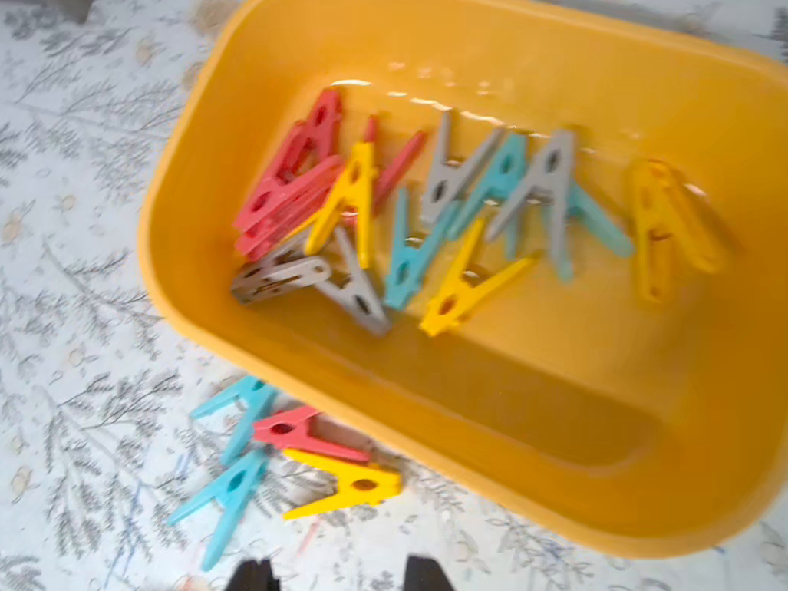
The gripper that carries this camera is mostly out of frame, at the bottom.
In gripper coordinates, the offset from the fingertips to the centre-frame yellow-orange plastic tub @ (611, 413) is 12 centimeters to the right, 5 centimeters down and 12 centimeters forward.
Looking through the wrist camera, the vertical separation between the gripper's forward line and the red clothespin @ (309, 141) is 3 centimeters up.
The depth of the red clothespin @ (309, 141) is 27 centimeters.
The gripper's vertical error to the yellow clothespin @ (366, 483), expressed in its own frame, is 9 centimeters down.
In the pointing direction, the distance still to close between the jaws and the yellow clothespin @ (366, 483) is 11 centimeters.
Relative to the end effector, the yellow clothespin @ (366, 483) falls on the right.
